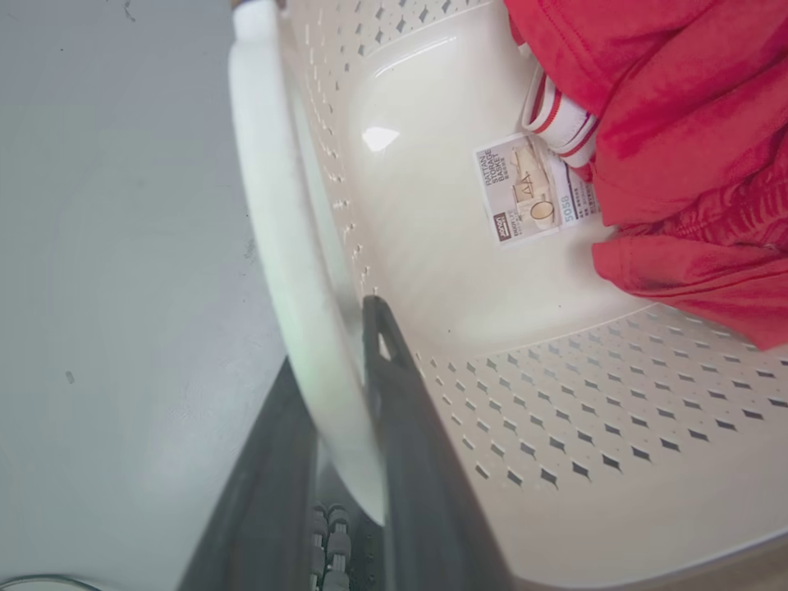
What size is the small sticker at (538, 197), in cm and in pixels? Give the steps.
True span ≈ 7.2 cm
Endpoints: (518, 133), (550, 233)
Span in the image = √((550 - 518)² + (233 - 133)²) = 105 px
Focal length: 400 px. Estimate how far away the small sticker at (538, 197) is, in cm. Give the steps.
Depth = focal length · true span / span in the image = 400 · 7.2 / 105 = 27.4 cm
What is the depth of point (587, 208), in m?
0.28
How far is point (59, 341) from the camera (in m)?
0.31
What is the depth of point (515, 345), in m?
0.28
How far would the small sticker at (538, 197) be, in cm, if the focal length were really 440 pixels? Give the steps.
Depth = focal length · true span / span in the image = 440 · 7.2 / 105 = 30.2 cm
